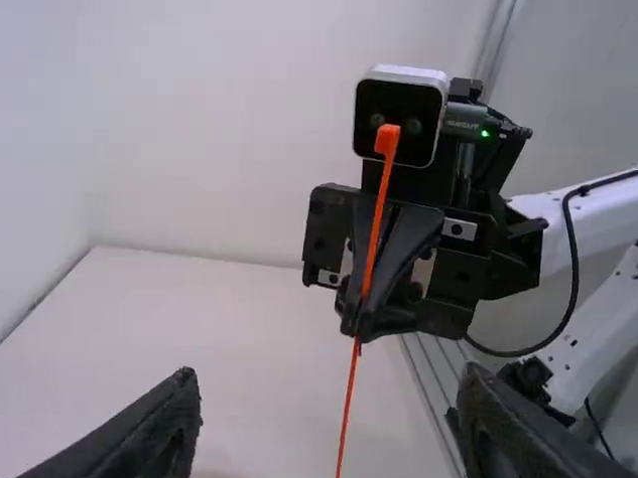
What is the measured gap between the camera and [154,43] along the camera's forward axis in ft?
2.485

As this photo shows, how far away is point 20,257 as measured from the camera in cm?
66.3

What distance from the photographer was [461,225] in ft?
0.681

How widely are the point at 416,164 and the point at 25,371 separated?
64.2 cm

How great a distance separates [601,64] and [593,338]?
2.254 ft

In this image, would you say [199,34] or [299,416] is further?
[199,34]

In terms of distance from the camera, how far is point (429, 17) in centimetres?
77.4

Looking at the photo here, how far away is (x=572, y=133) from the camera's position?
0.867 m

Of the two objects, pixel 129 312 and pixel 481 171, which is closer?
pixel 481 171

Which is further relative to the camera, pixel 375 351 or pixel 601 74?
pixel 601 74

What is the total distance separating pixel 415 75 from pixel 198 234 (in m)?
0.827

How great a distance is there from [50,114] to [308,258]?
2.322 ft

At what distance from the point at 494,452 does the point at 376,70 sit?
169 mm

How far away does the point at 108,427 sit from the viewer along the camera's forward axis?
0.065m

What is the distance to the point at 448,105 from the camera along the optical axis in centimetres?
19.0

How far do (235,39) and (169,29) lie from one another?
0.122 meters

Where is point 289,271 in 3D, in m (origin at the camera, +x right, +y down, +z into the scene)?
(-0.072, 0.080, 0.976)

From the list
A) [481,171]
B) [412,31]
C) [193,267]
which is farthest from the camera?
[193,267]

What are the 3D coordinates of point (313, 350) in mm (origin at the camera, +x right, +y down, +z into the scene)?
(-9, 205, 720)

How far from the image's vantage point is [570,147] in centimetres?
88.0

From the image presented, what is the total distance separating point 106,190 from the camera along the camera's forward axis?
0.875 metres

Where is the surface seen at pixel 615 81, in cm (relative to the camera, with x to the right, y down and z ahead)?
(63.4, -33.8, 82.4)

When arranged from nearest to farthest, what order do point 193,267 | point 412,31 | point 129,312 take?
1. point 129,312
2. point 412,31
3. point 193,267
